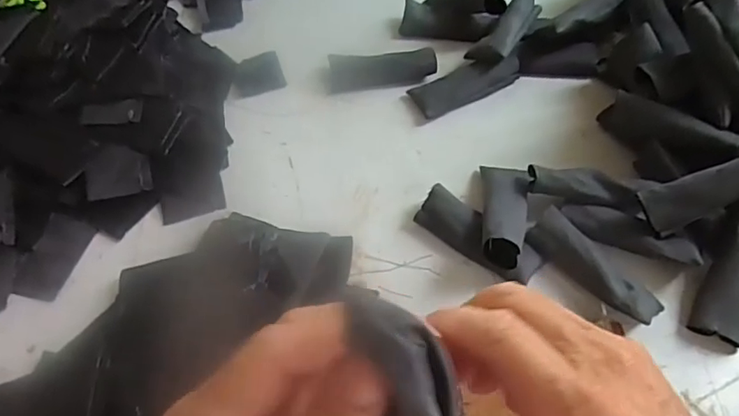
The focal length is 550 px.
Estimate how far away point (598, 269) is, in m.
0.397
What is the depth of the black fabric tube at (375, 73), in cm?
55.5
